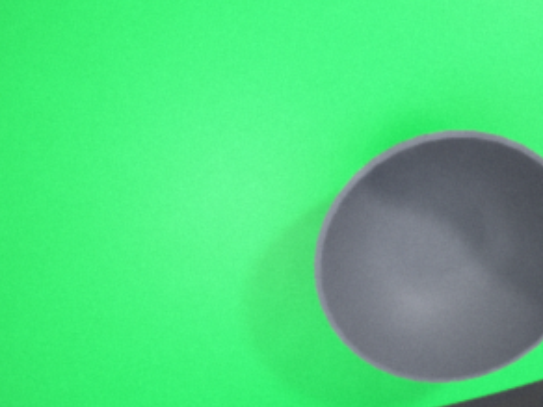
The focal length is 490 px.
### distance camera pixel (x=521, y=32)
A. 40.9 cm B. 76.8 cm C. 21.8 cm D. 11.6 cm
C.

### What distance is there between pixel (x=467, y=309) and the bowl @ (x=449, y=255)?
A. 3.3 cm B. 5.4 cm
A.

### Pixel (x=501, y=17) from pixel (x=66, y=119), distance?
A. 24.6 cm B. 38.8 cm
A.

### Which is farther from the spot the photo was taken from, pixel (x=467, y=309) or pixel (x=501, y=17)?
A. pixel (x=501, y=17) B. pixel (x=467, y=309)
B.

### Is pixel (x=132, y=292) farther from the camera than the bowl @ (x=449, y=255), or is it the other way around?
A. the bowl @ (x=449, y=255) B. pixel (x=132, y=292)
B.

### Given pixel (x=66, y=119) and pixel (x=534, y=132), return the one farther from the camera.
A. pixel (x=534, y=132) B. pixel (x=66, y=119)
B.

